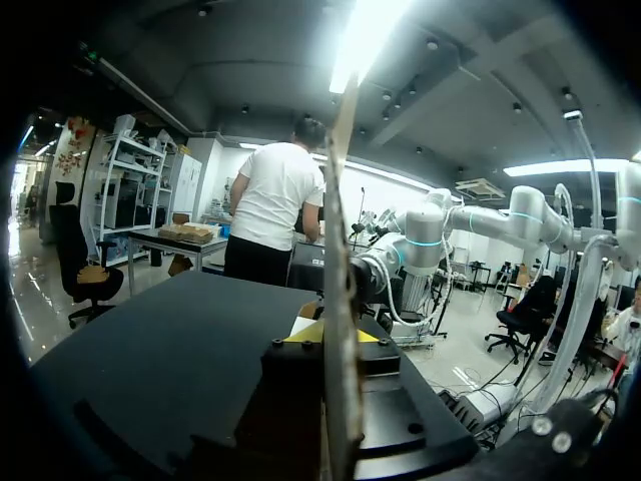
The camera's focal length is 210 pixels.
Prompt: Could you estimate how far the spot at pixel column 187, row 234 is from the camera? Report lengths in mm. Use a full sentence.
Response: Looking through the camera, the spot at pixel column 187, row 234 is about 1215 mm away.

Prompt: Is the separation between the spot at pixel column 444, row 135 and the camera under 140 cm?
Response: no

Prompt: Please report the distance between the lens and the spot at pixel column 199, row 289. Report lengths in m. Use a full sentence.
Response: The spot at pixel column 199, row 289 lies at roughly 0.56 m from the camera.

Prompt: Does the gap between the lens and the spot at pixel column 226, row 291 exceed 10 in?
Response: yes

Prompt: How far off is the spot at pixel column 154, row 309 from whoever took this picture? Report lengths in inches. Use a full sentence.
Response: The spot at pixel column 154, row 309 appears at a camera distance of 14 in.

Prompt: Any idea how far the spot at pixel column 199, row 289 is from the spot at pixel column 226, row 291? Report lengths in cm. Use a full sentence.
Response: As the crow flies, the spot at pixel column 199, row 289 to the spot at pixel column 226, row 291 is 9 cm.

